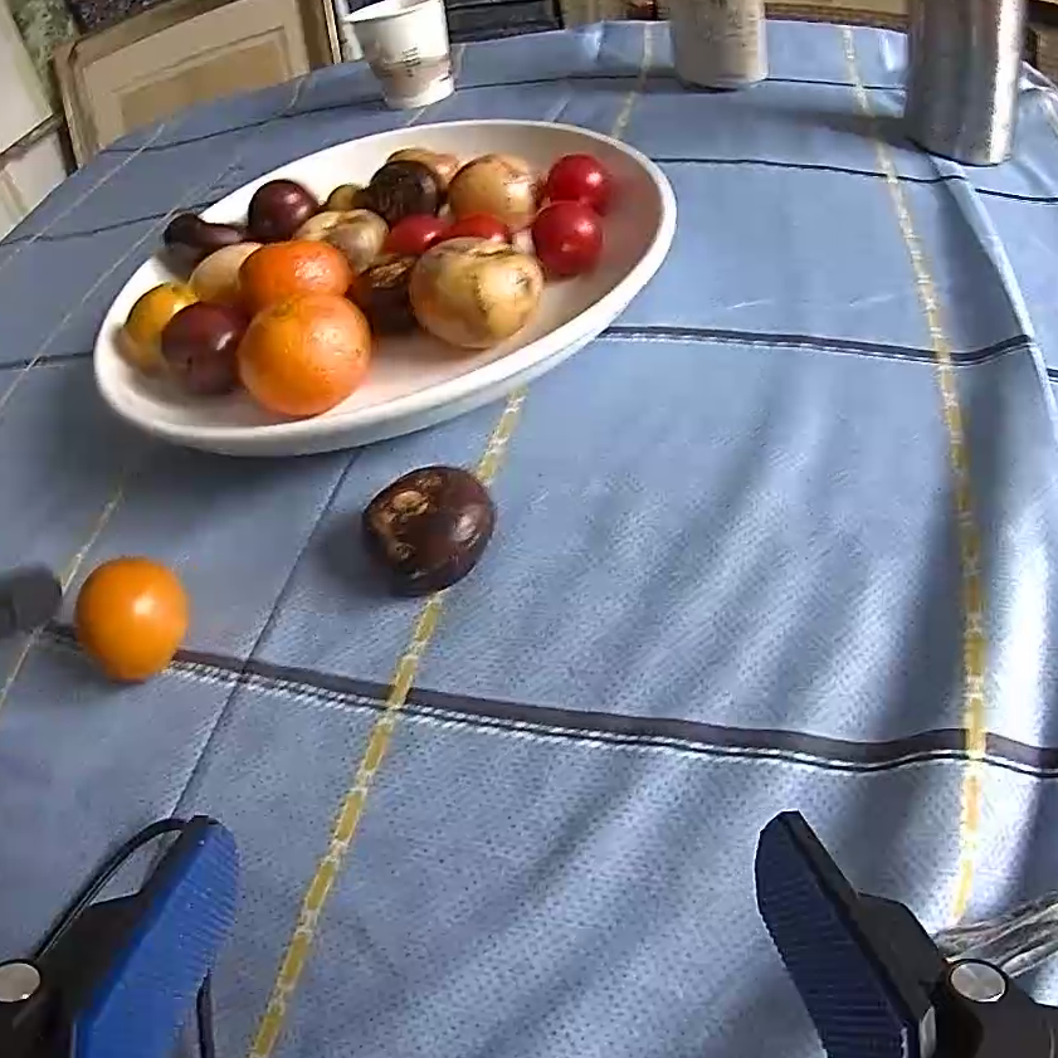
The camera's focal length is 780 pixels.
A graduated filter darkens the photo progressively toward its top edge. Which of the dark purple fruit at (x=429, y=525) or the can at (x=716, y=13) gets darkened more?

The can

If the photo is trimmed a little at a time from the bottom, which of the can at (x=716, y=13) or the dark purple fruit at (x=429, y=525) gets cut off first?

The dark purple fruit

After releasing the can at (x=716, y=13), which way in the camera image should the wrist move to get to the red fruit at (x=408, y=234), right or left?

Left

